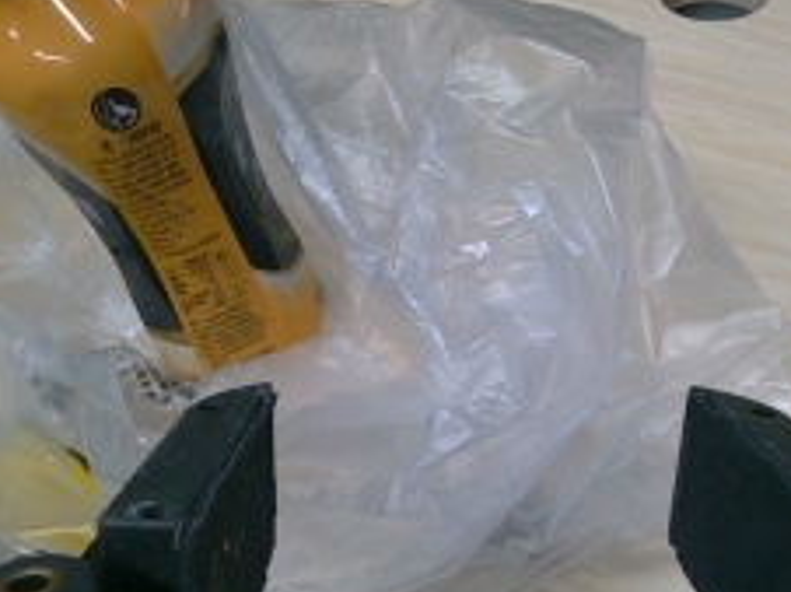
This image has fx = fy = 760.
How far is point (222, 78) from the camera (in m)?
0.185
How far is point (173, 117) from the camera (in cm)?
17.8
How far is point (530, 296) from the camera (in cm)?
18.1
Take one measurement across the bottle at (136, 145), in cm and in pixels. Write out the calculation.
Real size ≈ 4.9 cm
Edge pixels: (53, 176), (241, 108)
Size in the image = √((241 - 53)² + (176 - 108)²) = 200 px
